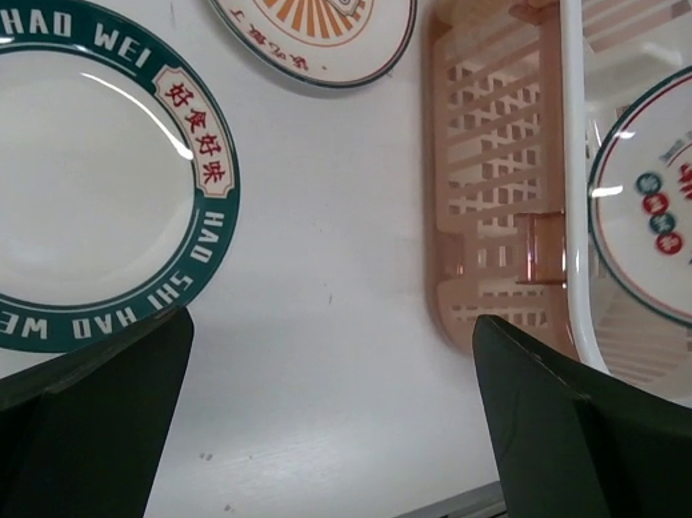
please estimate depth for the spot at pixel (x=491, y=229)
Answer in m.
0.380 m.
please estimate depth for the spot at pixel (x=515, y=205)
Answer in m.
0.354 m.
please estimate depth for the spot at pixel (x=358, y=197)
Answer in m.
0.423 m.
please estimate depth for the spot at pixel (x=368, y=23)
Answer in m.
0.434 m.
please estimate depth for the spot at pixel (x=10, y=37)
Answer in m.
0.284 m.
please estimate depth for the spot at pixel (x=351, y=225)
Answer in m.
0.419 m.
